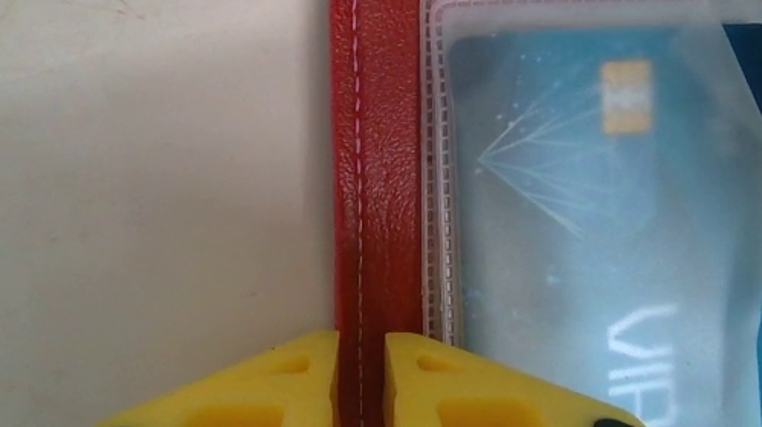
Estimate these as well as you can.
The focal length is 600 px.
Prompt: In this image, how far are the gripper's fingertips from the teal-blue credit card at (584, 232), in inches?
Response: Approximately 1.6 in.

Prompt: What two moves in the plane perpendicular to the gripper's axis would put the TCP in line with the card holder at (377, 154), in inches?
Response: Right 0.1 in, then up 1.2 in.

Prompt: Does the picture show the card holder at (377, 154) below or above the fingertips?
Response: Above.

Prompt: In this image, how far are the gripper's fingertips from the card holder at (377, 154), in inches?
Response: Approximately 1.3 in.

